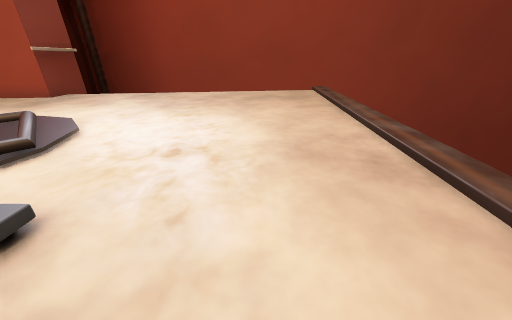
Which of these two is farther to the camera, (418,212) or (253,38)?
(253,38)

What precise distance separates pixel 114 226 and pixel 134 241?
0.084 ft

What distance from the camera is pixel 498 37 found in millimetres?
1338

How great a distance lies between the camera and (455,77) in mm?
1438

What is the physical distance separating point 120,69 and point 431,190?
1.803 meters

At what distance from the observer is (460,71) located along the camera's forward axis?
4.667ft

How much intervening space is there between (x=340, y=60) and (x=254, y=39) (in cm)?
56.1

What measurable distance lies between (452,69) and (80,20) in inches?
89.88

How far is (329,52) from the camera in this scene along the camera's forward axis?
55.44 inches

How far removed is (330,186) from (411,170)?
0.300 ft

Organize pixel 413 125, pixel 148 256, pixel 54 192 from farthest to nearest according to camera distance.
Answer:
pixel 413 125
pixel 54 192
pixel 148 256

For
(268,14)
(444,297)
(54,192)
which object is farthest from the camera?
(268,14)

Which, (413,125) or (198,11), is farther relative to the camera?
(413,125)

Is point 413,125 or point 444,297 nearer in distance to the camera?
point 444,297

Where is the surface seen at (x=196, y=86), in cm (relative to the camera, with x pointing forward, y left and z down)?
(152.8, 40.7, -50.2)

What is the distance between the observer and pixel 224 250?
13.3 centimetres

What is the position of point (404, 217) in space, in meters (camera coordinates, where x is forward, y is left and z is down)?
(0.157, -0.104, 0.040)

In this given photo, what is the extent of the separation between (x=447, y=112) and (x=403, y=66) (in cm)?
47.2

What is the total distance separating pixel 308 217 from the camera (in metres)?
0.159

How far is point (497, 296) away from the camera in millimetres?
105

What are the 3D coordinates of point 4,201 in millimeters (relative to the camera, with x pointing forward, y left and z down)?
(187, 210, 35)

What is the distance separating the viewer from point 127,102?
61.8 cm

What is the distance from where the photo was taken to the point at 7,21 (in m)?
0.652
